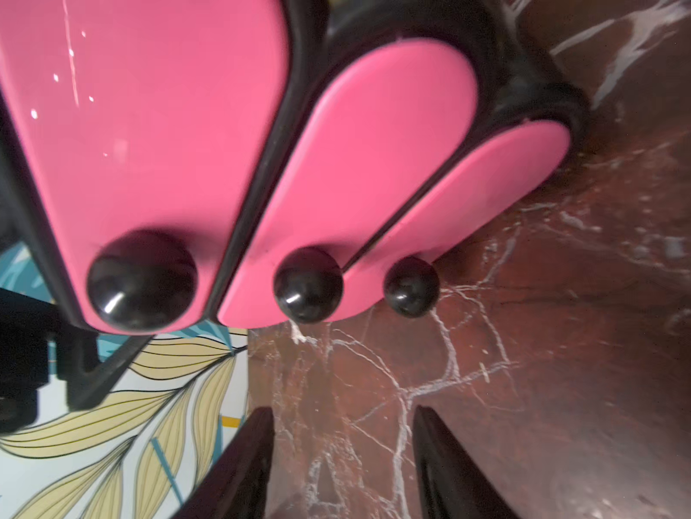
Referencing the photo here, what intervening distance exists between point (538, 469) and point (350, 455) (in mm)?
161

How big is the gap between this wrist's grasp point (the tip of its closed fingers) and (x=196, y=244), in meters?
0.074

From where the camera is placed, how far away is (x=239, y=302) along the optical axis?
0.473ft

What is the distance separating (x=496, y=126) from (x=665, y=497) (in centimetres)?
13.0

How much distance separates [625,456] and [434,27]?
0.494 ft

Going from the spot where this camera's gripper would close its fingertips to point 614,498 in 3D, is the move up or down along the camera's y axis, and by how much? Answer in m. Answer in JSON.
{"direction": "down", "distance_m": 0.035}

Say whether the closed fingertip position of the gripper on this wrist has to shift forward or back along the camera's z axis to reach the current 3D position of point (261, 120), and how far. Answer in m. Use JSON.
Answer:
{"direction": "back", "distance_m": 0.025}

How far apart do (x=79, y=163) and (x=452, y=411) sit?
0.193m

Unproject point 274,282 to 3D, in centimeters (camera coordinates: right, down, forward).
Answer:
(-2.9, 0.9, 12.0)

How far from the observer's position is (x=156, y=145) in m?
0.069

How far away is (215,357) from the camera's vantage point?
0.578m

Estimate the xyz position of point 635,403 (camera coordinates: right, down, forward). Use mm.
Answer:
(106, 49, 109)

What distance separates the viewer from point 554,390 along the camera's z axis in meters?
0.130

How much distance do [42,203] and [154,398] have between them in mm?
558

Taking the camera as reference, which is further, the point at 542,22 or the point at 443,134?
the point at 542,22

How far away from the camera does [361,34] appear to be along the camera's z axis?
0.063 m

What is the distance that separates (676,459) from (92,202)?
19.6 cm

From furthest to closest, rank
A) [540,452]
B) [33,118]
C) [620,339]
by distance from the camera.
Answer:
1. [540,452]
2. [620,339]
3. [33,118]

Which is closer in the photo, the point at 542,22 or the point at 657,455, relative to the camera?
the point at 657,455

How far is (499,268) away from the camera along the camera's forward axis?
15.3 centimetres

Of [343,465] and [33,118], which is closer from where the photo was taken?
[33,118]

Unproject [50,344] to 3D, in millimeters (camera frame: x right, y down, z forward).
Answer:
(-193, 52, 187)

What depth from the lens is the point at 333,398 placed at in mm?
281

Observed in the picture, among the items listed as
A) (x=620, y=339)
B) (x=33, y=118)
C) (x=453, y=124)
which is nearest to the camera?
(x=33, y=118)

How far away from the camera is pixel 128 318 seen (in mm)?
85

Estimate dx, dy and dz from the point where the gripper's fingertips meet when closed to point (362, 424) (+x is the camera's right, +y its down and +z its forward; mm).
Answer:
(15, 77, 145)

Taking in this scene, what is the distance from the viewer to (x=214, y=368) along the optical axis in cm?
57.1
